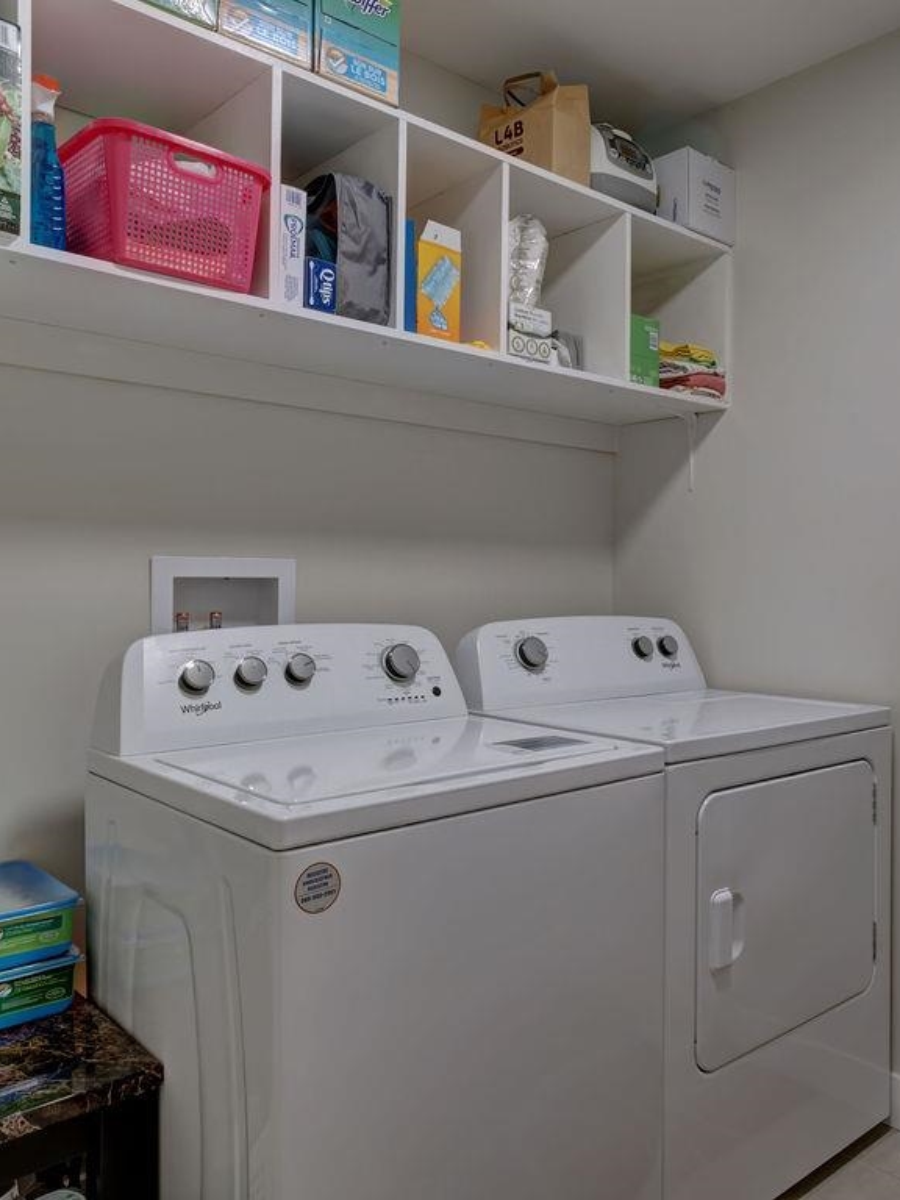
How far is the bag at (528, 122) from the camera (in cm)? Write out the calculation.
Endpoints: (478, 129), (591, 129)
Real size ≈ 25.2 cm
Apparent size = 591 - 478 = 113 px
Focal length ≈ 920 px
Depth = focal length × real size / apparent size = 920 × 25.2 / 113 = 205.2 cm
